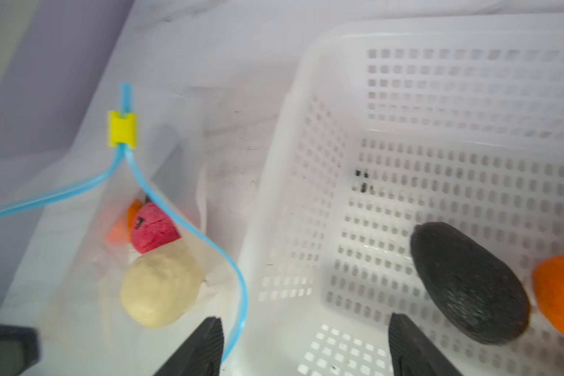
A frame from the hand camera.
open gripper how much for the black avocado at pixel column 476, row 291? 5.4 centimeters
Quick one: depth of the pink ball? 26.8 centimeters
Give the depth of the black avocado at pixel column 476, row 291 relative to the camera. 17.1 centimeters
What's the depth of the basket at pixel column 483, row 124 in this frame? 22.6 centimeters
